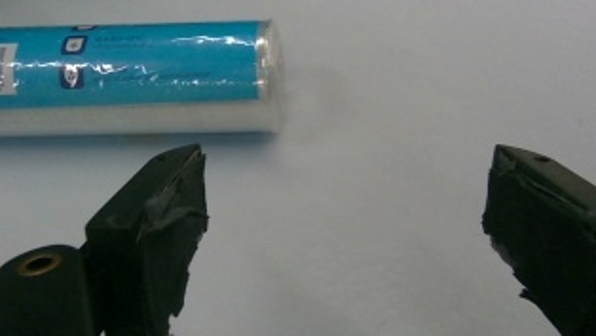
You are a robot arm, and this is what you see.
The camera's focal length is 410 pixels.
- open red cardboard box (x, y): Not found.
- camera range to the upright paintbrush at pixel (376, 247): Upright paintbrush not visible.
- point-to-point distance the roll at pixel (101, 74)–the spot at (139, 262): 0.155 meters.
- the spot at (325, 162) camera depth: 0.218 meters.
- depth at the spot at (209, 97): 0.197 meters.
